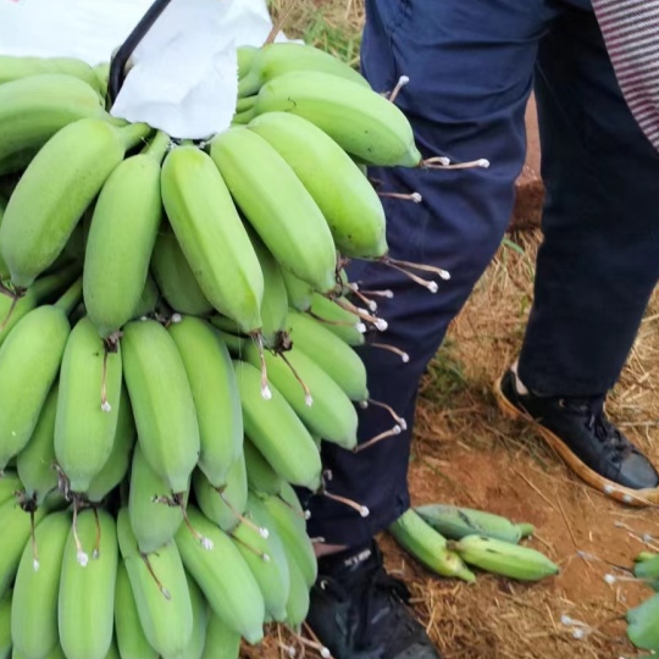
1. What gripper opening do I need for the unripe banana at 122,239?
38 millimeters
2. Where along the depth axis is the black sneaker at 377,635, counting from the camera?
1320 millimeters
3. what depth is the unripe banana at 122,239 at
767 millimeters
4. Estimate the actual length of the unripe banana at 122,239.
124 millimeters
